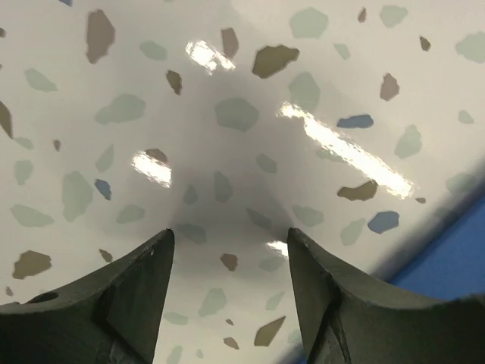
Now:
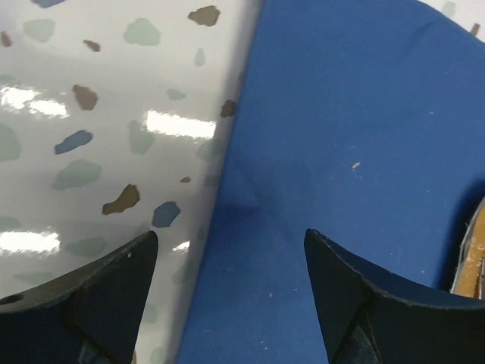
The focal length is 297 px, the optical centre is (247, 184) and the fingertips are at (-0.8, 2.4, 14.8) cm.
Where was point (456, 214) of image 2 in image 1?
out of view
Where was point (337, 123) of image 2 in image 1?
out of view
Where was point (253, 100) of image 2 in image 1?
out of view
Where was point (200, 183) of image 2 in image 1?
[431, 210]
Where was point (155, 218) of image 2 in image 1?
[373, 221]
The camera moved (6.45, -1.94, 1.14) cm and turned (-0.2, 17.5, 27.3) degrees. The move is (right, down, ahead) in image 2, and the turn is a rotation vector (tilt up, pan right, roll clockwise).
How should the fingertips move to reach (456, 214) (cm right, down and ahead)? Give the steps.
In image 1: out of view, so can't triangulate
Depth by eye ≈ 24.9 cm
Right of the camera ≈ 17.8 cm
Down from the camera ≈ 2.5 cm
Offset = (right, down, depth) - fingertips = (17.8, 2.5, 24.9) - (-0.8, 2.4, 14.8) = (18.6, 0.1, 10.1) cm
If I closed now, would that point be between the fingertips? no
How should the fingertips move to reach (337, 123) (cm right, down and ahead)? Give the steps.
In image 1: out of view, so can't triangulate
Depth by eye ≈ 17.8 cm
Right of the camera = (x - centre x) × depth / focal length = (337 - 247) × 17.8 / 297 = 5.4 cm
Down from the camera = (y - centre y) × depth / focal length = (123 - 184) × 17.8 / 297 = -3.7 cm
Offset = (right, down, depth) - fingertips = (5.4, -3.7, 17.8) - (-0.8, 2.4, 14.8) = (6.2, -6.1, 3.0) cm
If I closed now, would that point be between the fingertips? no
